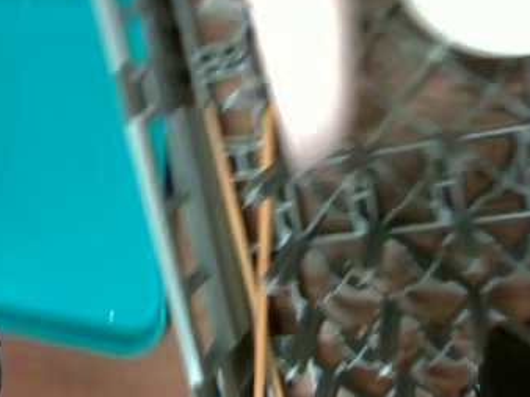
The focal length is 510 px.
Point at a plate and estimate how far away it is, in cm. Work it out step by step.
Position in the image: (289, 8)
Endpoints: (252, 28), (354, 8)
Size in pixels = sqrt((354 - 252)^2 + (28 - 8)^2) = 104 px
Real size ≈ 3.1 cm
Distance = focal length * real size / size in pixels = 510 * 3.1 / 104 = 15.2 cm
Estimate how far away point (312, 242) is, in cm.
35.1
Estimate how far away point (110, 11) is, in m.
0.274
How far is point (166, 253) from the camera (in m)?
0.288
